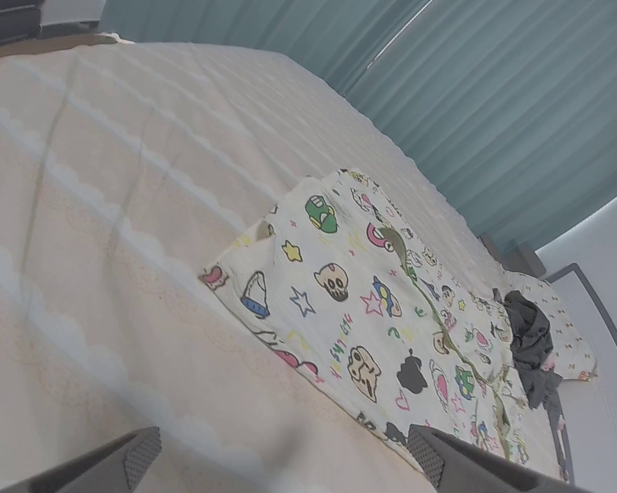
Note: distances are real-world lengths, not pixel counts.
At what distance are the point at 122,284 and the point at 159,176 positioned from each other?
4.33 inches

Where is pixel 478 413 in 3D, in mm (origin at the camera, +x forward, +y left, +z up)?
(285, -245, -218)

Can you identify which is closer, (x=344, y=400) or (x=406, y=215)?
(x=344, y=400)

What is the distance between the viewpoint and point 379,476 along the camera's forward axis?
0.475 ft

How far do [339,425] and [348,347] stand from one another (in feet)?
0.219

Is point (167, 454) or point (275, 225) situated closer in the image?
point (167, 454)

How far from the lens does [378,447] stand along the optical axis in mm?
162

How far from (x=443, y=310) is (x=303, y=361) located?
0.279 m

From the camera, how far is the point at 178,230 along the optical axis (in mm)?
177

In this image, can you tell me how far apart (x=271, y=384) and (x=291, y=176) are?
0.873ft

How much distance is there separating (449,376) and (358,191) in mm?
308

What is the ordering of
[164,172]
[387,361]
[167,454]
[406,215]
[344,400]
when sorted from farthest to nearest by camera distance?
[406,215] > [387,361] > [164,172] > [344,400] > [167,454]

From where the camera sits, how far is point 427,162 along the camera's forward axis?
4.965 ft

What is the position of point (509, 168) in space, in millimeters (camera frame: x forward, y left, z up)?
(1406, -1213, 518)

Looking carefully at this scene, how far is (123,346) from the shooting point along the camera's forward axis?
0.350ft

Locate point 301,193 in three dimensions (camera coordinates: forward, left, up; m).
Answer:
(0.294, 0.007, 0.059)

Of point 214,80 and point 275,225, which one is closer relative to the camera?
point 275,225

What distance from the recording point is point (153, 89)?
0.288 meters

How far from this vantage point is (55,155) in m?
0.145

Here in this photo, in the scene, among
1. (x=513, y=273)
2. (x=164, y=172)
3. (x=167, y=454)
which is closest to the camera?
(x=167, y=454)

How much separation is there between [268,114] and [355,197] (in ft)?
0.694

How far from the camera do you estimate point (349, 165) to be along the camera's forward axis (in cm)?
53.2

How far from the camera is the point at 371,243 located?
30.7 cm
